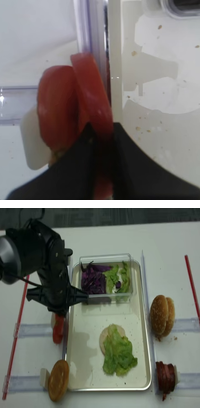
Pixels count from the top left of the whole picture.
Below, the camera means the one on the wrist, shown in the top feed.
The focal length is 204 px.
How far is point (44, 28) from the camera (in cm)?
15.1
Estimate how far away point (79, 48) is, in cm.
15.5
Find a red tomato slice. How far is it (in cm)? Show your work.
Location: (94, 95)
Endpoints: (84, 98), (106, 92)
Span in pixels = √((106 - 84)² + (98 - 92)²) = 23 px
Real span ≈ 1.2 cm
Depth = focal length × real span / span in pixels = 204 × 1.2 / 23 = 10.6 cm
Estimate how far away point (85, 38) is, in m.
0.152
